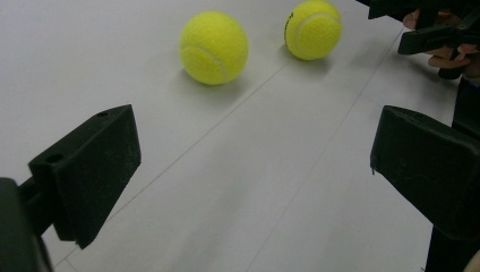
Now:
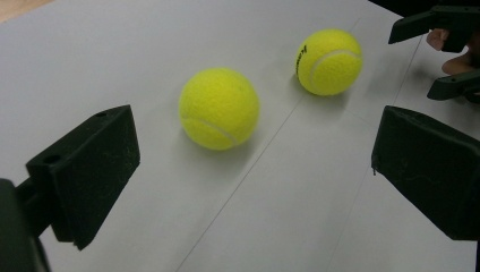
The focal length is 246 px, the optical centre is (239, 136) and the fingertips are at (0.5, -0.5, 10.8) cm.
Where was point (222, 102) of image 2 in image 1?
[215, 31]
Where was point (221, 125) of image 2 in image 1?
[213, 51]
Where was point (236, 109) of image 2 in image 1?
[226, 38]
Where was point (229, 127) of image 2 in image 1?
[220, 54]
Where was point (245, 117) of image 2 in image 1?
[234, 47]
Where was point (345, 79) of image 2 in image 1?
[326, 40]
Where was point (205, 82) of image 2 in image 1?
[202, 16]
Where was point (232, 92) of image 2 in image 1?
[225, 25]
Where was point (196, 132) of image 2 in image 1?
[192, 58]
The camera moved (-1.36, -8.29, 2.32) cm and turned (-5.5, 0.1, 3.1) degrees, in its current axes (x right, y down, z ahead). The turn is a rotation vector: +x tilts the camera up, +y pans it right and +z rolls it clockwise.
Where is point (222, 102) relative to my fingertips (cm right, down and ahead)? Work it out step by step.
Same point in image 1: (215, 31)
Lens distortion: small
Corrected for the turn = (215, 31) rotated by (5.5, -0.1, -3.1) degrees = (207, 3)
Disparity in y = 3 - 102 = -99 px
Pixels from centre = 3 - 136 = -133 px
Depth = (focal length × move down - pixels from centre × move ahead) / disparity = (246 × (-8.29) - (-133) × 2.32) / (-99) = (-2039.34 - (-308.56)) / (-99) = -1730.78 / (-99) = 17.5 cm
Right of the camera = (x - centre x) × depth / focal length = (222 - 239) × 17.5 / 246 = -1.2 cm
Down from the camera = (y - centre y) × depth / focal length = (102 - 136) × 17.5 / 246 = -2.4 cm
From the fingertips = (right, down, depth) - fingertips = (-1.2, -2.4, 17.5) - (0.5, -0.5, 10.8) = (-1.7, -1.9, 6.7) cm
Between the fingers? no
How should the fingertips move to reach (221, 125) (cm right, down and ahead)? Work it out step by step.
Same point in image 1: (213, 51)
Lens distortion: small
Corrected for the turn = (213, 51) rotated by (5.5, -0.1, -3.1) degrees = (206, 25)
Disparity in y = 25 - 125 = -100 px
Pixels from centre = 25 - 136 = -111 px
Depth = (focal length × move down - pixels from centre × move ahead) / disparity = (246 × (-8.29) - (-111) × 2.32) / (-100) = (-2039.34 - (-257.52)) / (-100) = -1781.82 / (-100) = 17.8 cm
Right of the camera = (x - centre x) × depth / focal length = (221 - 239) × 17.8 / 246 = -1.3 cm
Down from the camera = (y - centre y) × depth / focal length = (125 - 136) × 17.8 / 246 = -0.8 cm
From the fingertips = (right, down, depth) - fingertips = (-1.3, -0.8, 17.8) - (0.5, -0.5, 10.8) = (-1.8, -0.3, 7.0) cm
Between the fingers? no
